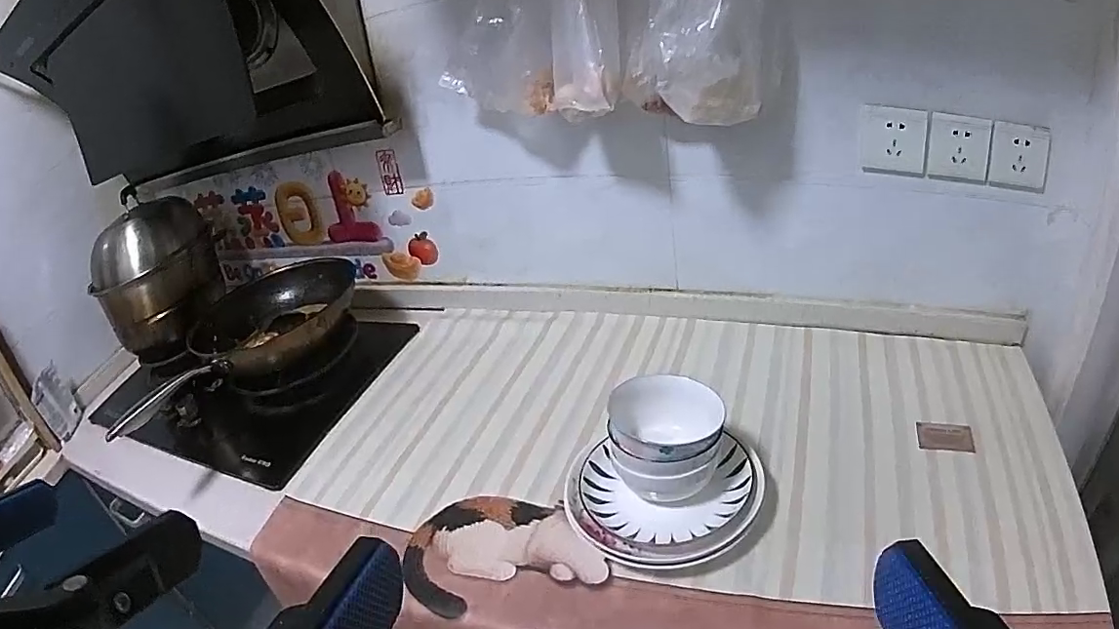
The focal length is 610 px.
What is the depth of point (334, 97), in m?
0.75
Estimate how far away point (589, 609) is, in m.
0.55
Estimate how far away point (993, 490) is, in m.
0.61
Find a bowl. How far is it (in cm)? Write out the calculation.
Pixel: (659, 413)
Opposite edges: (609, 418), (724, 418)
Apparent span = 724 − 609 = 115 px
True span ≈ 11.4 cm
Distance from the camera = focal length × true span ÷ apparent span = 610 × 11.4 ÷ 115 = 60.5 cm
